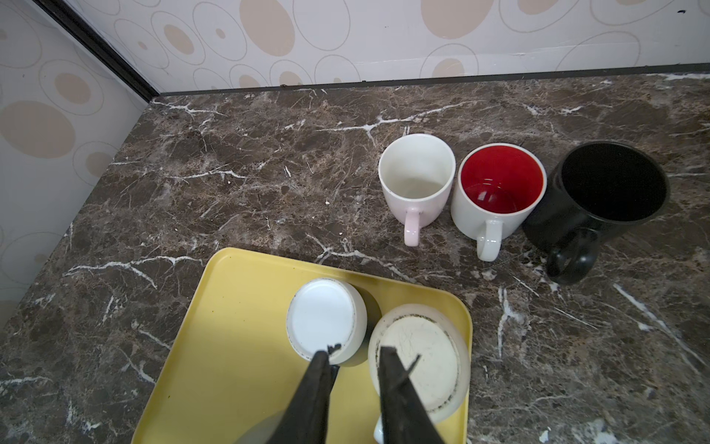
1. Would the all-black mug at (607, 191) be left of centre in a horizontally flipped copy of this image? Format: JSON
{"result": "yes"}
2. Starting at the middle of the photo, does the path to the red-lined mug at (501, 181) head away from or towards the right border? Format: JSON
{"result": "towards"}
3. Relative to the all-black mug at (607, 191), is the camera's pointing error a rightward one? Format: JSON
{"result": "no"}
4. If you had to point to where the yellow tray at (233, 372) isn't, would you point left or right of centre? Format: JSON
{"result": "right"}
